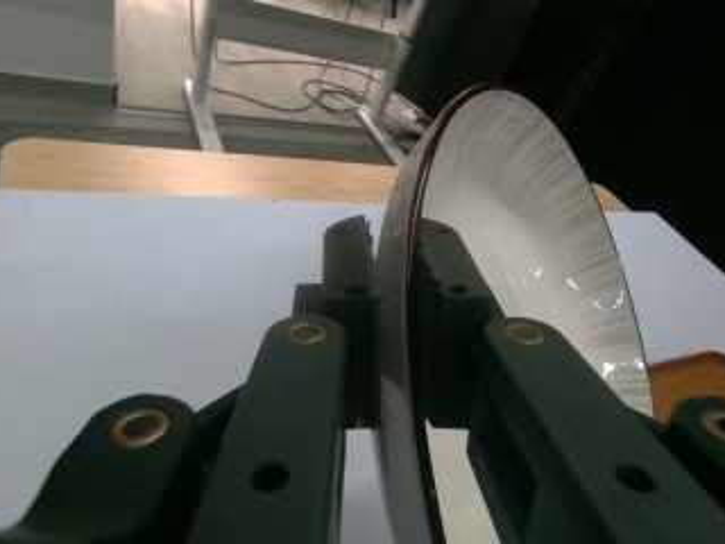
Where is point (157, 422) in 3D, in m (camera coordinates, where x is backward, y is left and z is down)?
(-0.060, 0.025, 0.019)

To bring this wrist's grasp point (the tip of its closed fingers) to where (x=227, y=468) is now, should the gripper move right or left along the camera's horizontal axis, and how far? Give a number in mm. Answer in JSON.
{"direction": "left", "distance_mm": 17}

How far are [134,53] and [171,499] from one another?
2289 mm

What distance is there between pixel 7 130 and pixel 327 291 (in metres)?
1.669

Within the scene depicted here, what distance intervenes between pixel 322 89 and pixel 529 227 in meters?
2.300

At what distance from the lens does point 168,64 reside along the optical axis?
78.20 inches

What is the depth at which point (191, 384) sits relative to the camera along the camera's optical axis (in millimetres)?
272

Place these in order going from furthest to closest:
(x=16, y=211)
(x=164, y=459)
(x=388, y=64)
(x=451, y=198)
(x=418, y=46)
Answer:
(x=418, y=46), (x=388, y=64), (x=16, y=211), (x=451, y=198), (x=164, y=459)

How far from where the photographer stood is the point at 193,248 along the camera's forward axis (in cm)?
35.4

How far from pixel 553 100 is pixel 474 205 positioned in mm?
1663

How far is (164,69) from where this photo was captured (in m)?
1.940

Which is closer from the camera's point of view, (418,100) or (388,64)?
(388,64)

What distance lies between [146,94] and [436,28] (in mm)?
1210

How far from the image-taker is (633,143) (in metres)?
1.470

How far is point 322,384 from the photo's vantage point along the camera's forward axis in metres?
0.066

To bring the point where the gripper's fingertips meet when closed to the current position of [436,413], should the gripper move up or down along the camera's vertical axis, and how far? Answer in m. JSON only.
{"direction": "down", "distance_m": 0.030}

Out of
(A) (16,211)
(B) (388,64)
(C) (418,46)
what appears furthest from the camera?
(C) (418,46)

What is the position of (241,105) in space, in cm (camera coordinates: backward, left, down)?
(-193.0, 47.9, -65.7)

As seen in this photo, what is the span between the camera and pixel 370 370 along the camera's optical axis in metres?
0.088

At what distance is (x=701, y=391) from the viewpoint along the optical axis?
43.5 cm

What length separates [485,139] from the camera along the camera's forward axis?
0.181 m

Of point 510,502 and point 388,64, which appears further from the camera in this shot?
point 388,64

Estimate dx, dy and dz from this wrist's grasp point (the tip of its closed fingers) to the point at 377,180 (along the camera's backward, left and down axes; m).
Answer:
(-0.455, -0.014, -0.100)

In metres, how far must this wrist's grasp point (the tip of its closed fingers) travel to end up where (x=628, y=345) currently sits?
0.147

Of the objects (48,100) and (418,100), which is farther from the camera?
(418,100)

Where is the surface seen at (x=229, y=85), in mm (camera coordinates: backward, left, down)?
(-2024, 550, -775)

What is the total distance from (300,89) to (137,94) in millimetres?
746
